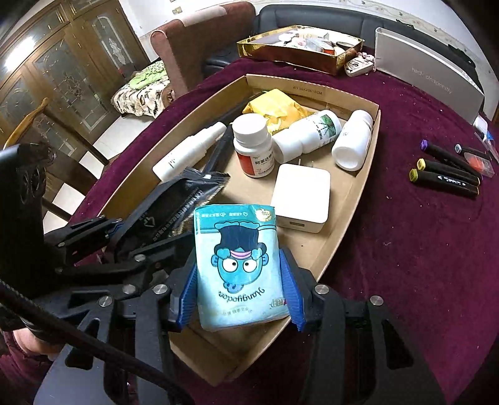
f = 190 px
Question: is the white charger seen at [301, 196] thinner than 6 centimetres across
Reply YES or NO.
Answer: YES

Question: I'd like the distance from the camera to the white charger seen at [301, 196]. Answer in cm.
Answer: 14.3 centimetres

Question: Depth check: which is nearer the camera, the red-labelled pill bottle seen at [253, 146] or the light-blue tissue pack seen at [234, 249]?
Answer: the light-blue tissue pack

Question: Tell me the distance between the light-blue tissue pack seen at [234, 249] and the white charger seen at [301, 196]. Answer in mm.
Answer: 71 millimetres

